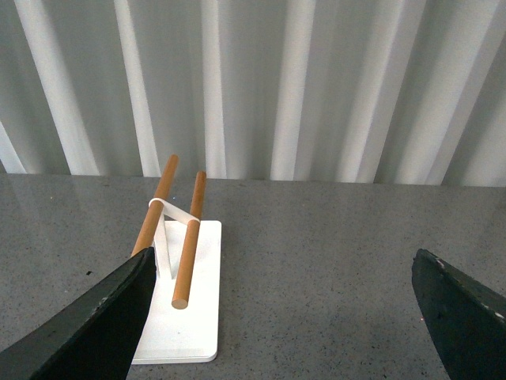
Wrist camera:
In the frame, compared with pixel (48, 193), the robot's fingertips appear lower.
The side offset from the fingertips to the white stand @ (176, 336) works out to 99 millimetres to the left.
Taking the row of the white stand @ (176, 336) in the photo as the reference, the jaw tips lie above it.
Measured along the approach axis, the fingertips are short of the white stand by 162 millimetres.
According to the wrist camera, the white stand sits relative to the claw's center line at 262 millimetres down.
